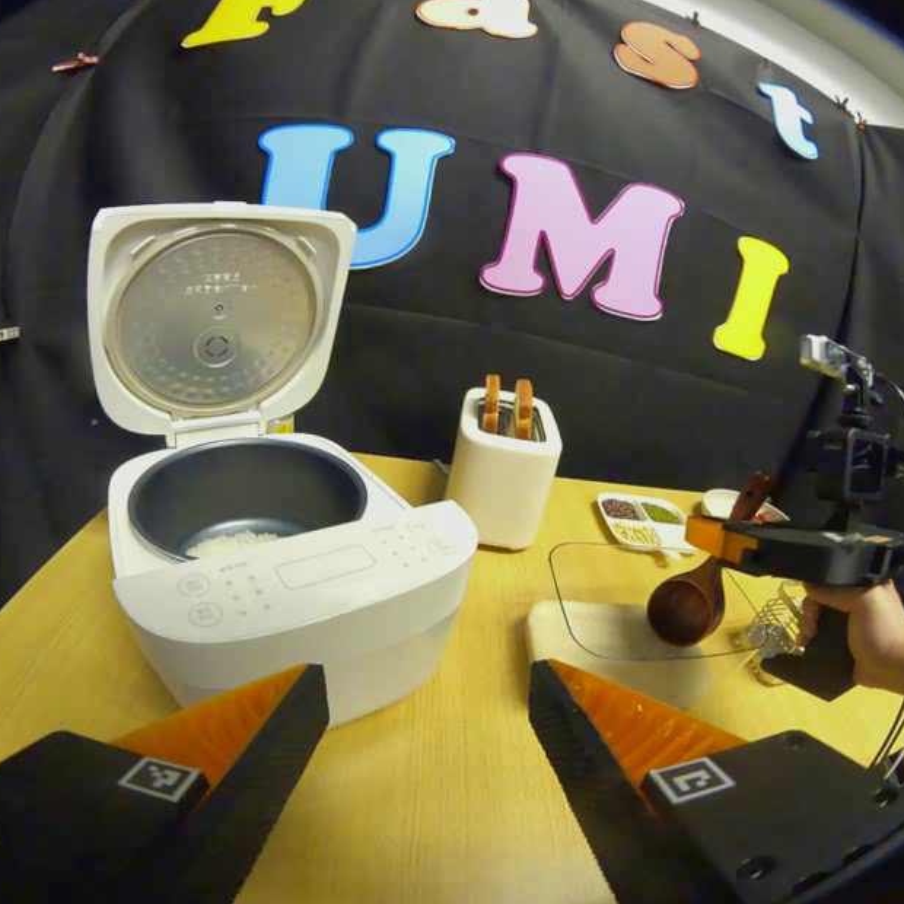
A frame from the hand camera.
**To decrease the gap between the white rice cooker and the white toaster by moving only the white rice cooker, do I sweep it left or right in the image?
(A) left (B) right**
B

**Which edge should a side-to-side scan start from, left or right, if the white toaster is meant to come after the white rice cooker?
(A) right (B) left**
B

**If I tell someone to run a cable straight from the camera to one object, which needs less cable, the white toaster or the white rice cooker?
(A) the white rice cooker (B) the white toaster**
A

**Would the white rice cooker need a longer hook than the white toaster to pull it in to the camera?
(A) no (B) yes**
A

